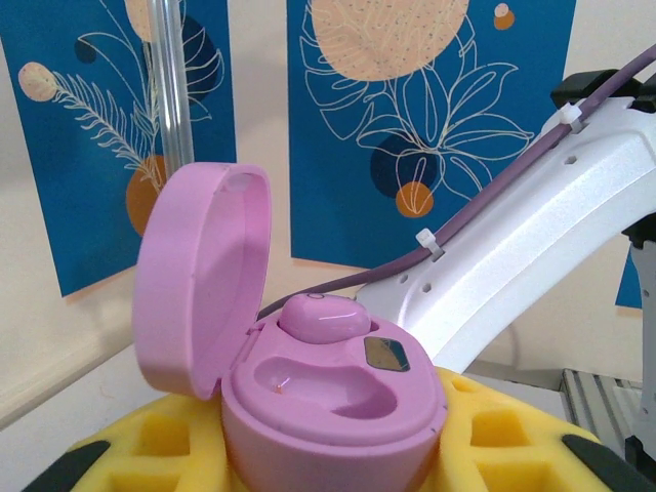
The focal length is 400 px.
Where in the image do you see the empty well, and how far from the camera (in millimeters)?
(328, 384), 73 millimeters

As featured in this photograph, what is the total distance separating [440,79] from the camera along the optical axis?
60.0cm

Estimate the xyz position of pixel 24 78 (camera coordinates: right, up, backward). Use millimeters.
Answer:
(-401, 220, -526)

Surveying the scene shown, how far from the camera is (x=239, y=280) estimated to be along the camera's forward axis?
0.10 meters

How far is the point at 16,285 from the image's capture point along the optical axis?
0.55 m

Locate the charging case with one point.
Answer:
(328, 405)

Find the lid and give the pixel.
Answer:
(200, 278)

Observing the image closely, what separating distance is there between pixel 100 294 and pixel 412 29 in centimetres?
65.6

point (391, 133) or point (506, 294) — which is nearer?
point (506, 294)

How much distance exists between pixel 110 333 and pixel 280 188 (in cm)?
39.7

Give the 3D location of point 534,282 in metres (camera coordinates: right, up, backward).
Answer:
(0.103, -0.019, -0.201)

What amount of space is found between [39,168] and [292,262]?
430mm

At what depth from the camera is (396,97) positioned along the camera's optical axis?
0.63 m

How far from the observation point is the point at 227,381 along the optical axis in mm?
69

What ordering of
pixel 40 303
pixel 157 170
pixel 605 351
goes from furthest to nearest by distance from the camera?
pixel 157 170
pixel 605 351
pixel 40 303

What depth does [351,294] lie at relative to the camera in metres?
0.76

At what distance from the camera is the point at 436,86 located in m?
0.60

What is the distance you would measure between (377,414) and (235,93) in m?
0.75

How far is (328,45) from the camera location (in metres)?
0.64

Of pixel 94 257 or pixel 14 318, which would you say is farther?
pixel 94 257
